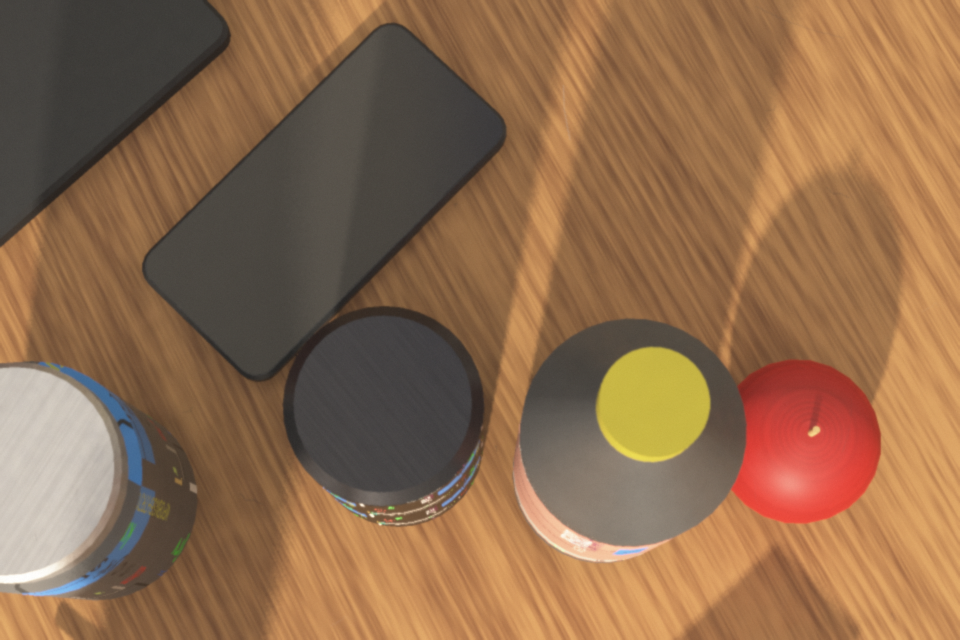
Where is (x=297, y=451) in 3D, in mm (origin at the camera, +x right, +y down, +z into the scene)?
(-59, 43, 578)

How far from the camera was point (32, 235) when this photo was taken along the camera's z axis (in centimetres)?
71.3

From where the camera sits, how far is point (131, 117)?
0.71 meters

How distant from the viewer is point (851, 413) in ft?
2.12

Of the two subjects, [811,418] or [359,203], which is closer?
[811,418]

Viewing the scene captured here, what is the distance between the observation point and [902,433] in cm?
69.9

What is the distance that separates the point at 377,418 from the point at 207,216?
166mm

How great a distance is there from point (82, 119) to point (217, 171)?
0.187 feet

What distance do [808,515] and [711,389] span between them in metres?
0.15

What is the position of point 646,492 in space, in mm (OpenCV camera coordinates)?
(48, 50, 516)

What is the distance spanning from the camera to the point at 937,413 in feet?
2.30

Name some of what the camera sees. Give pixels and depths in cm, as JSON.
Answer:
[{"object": "can", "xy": [387, 414], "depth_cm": 57.8}, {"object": "phone", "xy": [324, 201], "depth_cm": 70.7}]

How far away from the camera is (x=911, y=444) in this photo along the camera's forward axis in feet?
2.29

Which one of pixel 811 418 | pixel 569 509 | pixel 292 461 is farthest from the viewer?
pixel 292 461

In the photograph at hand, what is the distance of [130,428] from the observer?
57.9 cm

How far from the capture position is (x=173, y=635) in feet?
2.25

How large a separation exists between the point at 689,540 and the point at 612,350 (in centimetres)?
18.9
